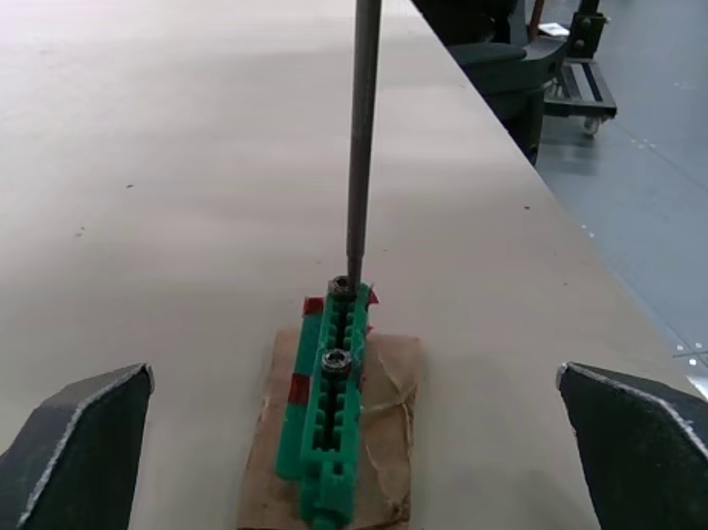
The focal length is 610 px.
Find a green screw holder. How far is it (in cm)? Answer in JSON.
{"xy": [321, 423], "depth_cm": 9.6}
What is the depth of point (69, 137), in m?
0.214
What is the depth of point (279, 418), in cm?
11.1
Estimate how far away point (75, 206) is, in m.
0.177
